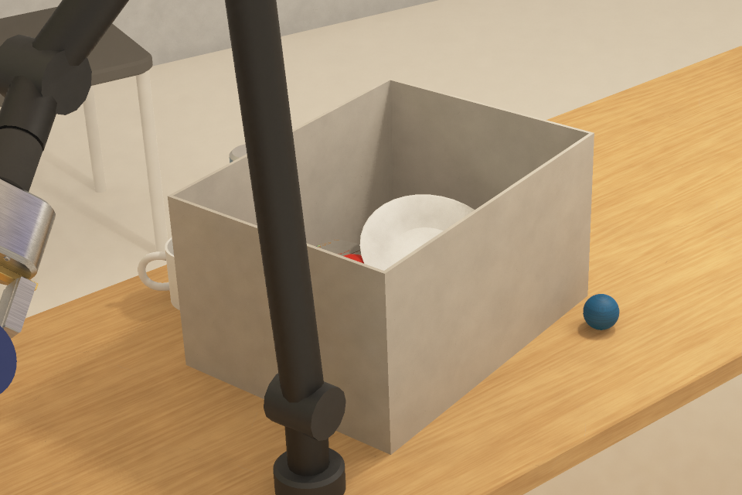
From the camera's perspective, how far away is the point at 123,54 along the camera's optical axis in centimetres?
310.8

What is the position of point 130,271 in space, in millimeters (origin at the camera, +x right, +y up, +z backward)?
(-515, -52, -3252)

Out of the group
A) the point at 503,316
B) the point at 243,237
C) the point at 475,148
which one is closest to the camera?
the point at 243,237

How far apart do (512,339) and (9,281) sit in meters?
0.73

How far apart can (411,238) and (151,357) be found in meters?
0.34

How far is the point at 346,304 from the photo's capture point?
5.083ft

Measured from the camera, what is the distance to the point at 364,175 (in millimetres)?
1942

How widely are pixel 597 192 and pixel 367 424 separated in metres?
0.66

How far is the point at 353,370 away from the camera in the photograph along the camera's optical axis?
1.58 m

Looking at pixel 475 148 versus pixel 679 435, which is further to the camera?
pixel 679 435

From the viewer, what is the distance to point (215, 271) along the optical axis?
65.45 inches

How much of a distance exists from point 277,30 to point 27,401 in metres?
0.64

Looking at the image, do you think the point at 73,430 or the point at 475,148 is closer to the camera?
the point at 73,430

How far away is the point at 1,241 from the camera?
1147mm

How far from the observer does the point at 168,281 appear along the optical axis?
193.9 centimetres

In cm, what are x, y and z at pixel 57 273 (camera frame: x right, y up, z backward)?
(-67.2, -5.5, -325.6)

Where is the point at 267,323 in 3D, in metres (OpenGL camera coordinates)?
(-0.112, -0.082, -1.642)

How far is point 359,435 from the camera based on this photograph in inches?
63.84

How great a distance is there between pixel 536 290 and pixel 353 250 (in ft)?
0.76

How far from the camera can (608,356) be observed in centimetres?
175.2

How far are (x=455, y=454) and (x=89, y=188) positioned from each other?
218.2 cm

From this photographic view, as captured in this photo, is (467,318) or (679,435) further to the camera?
(679,435)

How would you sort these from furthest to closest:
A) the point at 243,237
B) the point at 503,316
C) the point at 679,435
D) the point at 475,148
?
1. the point at 679,435
2. the point at 475,148
3. the point at 503,316
4. the point at 243,237
